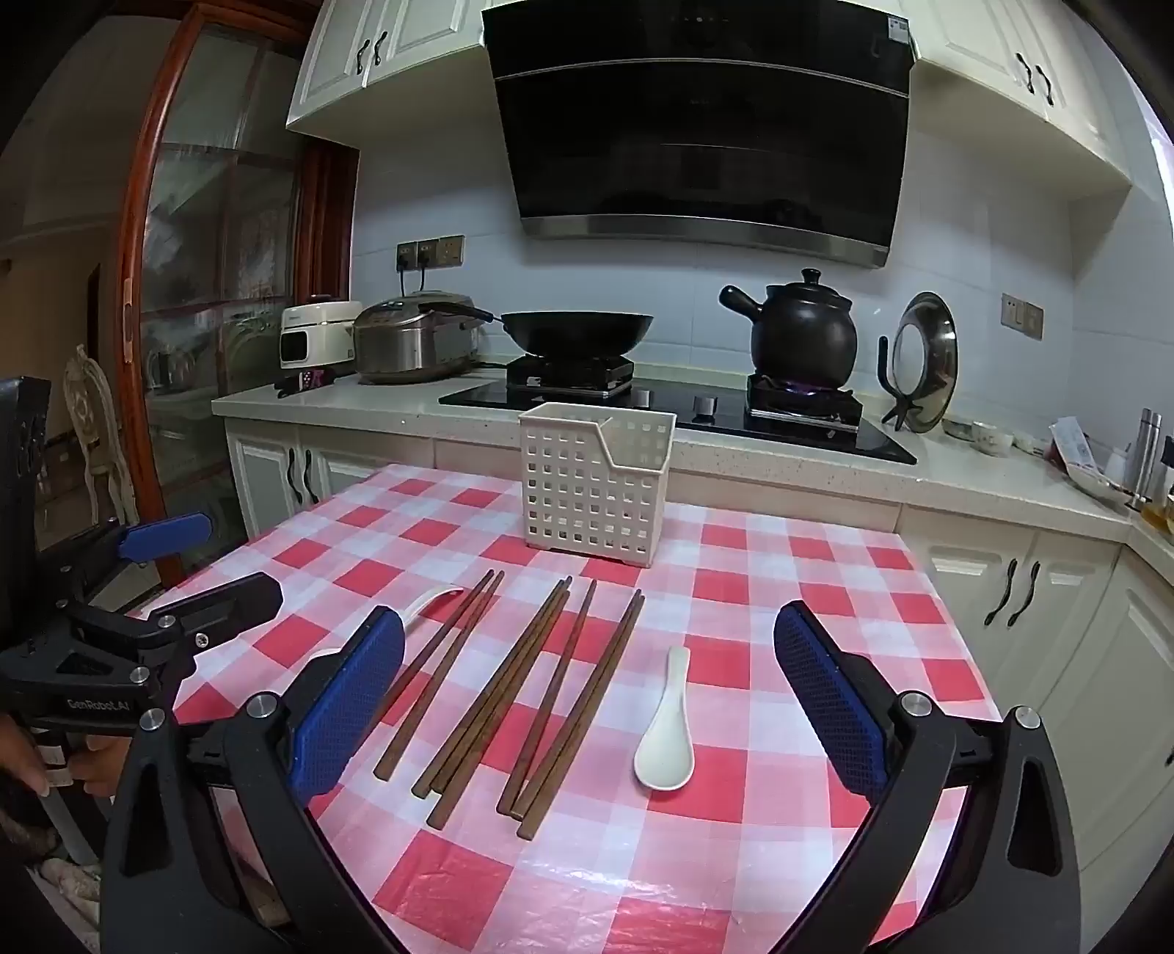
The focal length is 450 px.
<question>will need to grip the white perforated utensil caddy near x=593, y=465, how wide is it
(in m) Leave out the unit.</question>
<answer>0.146</answer>
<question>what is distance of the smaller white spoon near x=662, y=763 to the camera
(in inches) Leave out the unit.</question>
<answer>9.0</answer>
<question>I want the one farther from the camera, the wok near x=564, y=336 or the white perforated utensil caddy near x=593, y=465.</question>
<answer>wok</answer>
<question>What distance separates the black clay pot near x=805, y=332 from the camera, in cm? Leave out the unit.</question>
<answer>69.1</answer>
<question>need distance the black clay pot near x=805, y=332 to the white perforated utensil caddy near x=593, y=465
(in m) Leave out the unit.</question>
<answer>0.511</answer>
